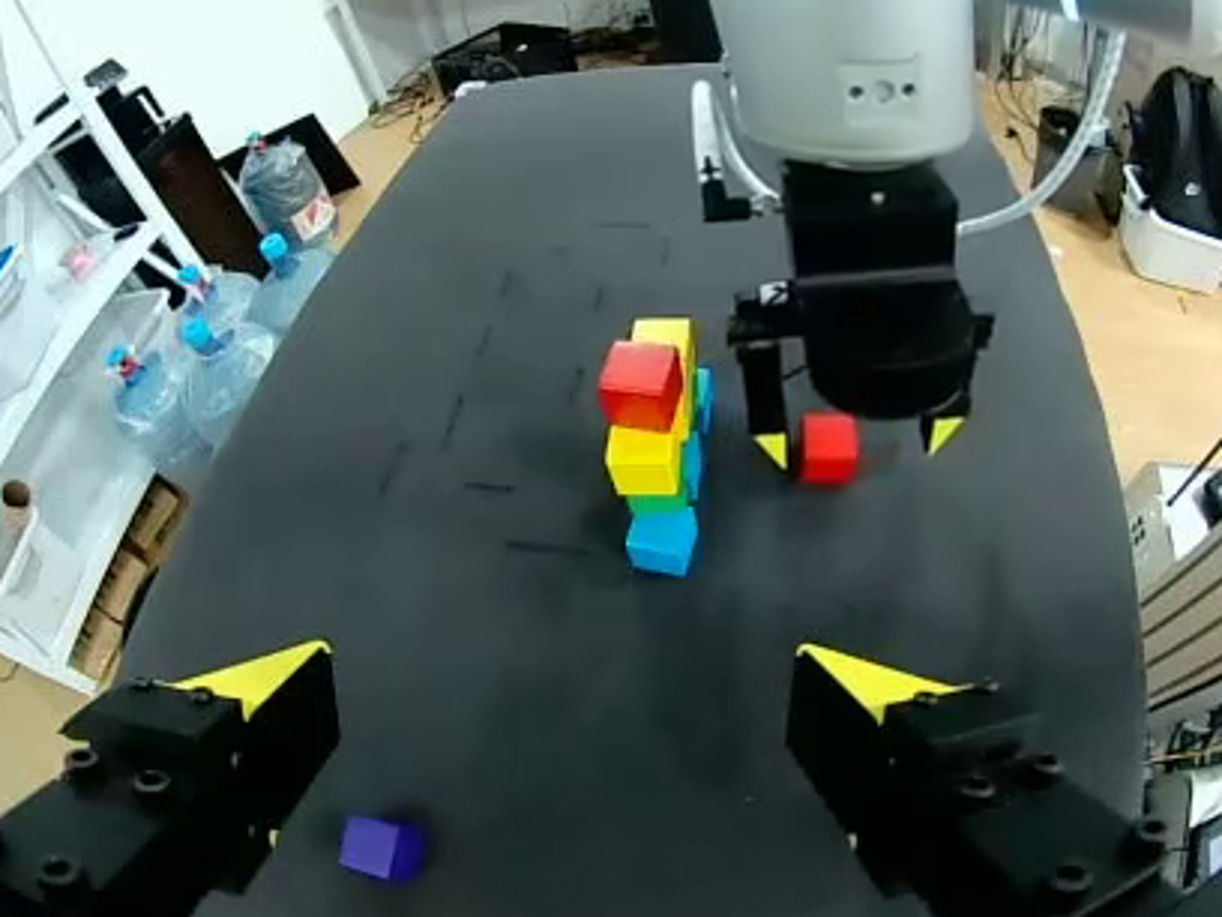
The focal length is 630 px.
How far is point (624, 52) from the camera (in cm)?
259.1
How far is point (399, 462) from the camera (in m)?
0.433
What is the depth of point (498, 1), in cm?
279.7
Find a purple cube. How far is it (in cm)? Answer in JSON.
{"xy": [381, 846], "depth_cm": 25.3}
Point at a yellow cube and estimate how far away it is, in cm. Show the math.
Location: (645, 457)
Endpoints: (606, 461), (681, 461)
Size in pixels = 681 - 606 = 75 px
Real size ≈ 3.4 cm
Distance = focal length * real size / size in pixels = 630 * 3.4 / 75 = 28.6 cm
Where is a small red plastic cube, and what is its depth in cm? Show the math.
Location: (639, 388)
Endpoints: (640, 343), (640, 427)
Size in pixels = 427 - 343 = 84 px
Real size ≈ 3.8 cm
Distance = focal length * real size / size in pixels = 630 * 3.8 / 84 = 28.5 cm
